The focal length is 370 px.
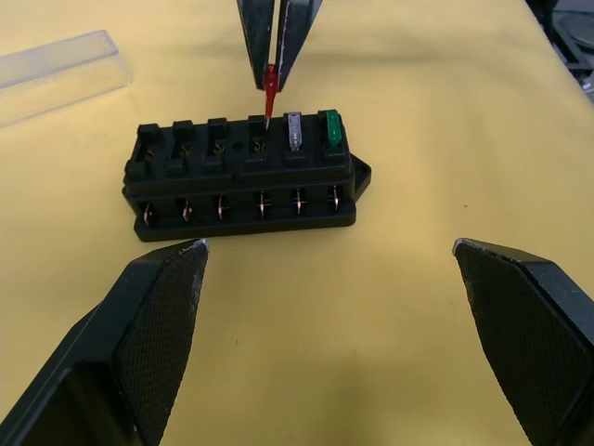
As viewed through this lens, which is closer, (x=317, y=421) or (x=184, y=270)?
(x=184, y=270)

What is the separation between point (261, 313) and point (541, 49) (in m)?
0.253

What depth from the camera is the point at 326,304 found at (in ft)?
0.441

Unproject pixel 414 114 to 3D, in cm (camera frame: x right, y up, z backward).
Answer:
(6.4, 5.9, -19.9)

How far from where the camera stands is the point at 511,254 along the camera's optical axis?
0.079 meters

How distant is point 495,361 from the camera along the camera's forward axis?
0.082 meters

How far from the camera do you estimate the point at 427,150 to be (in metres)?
0.182

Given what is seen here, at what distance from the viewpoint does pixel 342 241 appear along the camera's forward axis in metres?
0.153

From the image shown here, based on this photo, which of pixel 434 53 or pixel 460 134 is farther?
pixel 434 53

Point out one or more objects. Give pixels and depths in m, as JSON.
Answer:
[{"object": "cover", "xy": [57, 72], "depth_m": 0.237}]

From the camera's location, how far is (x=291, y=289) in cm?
13.9

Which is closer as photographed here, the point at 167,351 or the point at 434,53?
the point at 167,351

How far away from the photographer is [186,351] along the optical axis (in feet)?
0.275

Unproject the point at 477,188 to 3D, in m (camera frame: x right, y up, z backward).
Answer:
(0.082, 0.015, -0.166)

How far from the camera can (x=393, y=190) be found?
0.550 feet

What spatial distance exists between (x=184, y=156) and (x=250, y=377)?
9.0cm

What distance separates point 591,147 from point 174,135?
0.202 m

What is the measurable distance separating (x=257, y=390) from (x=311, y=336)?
2.5cm
